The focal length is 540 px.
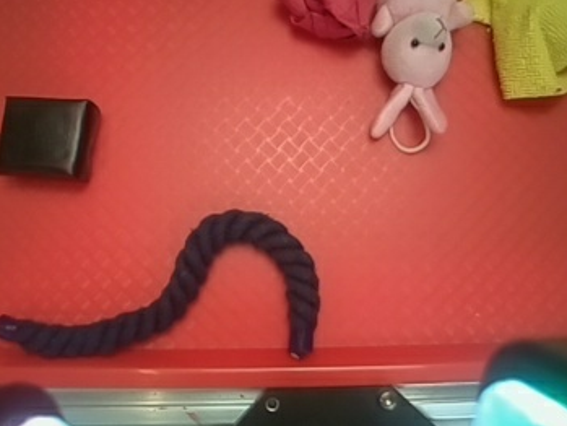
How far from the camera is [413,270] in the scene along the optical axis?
0.969 feet

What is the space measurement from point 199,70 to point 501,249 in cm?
19.8

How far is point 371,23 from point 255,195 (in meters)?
0.117

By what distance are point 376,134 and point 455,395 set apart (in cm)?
15.0

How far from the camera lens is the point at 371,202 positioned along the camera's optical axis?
30.0cm

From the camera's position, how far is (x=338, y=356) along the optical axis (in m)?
0.283

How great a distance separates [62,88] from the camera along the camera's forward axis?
30.6 centimetres

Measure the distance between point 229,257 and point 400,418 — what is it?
121 millimetres

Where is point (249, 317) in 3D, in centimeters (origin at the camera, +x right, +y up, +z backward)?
(-1.9, -5.7, -29.1)

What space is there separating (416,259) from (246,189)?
0.335ft

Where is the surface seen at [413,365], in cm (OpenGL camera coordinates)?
(6.8, -7.9, -27.5)

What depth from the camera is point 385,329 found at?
29.1 cm

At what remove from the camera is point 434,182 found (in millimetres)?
301

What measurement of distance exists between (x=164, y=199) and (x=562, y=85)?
23.3cm

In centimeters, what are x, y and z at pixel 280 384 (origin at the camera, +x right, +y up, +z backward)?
(-0.2, -8.9, -27.7)

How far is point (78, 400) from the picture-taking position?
289 millimetres

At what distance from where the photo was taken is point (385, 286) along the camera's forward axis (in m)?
0.294

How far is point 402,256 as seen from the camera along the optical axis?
29.6cm
